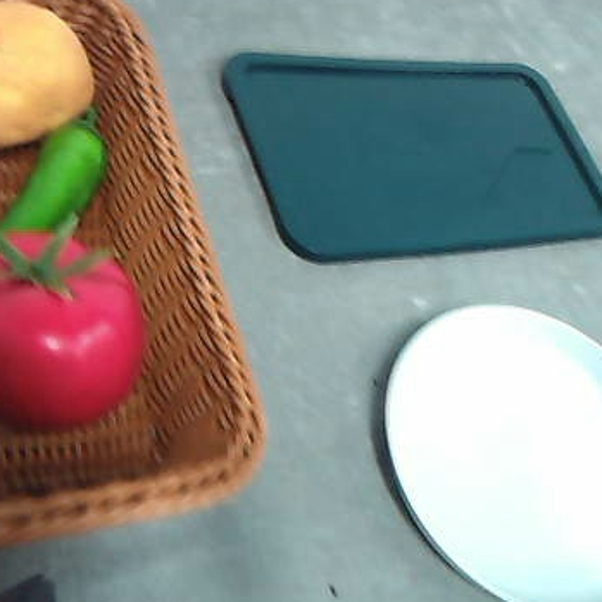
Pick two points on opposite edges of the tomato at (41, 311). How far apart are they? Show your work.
Actual size ≈ 8.1 cm
Edges: (39, 427), (43, 234)
Apparent size = √((43 - 39)² + (427 - 234)²) = 193 px
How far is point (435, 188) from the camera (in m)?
0.53
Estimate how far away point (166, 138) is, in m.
0.39
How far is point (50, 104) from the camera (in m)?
0.38
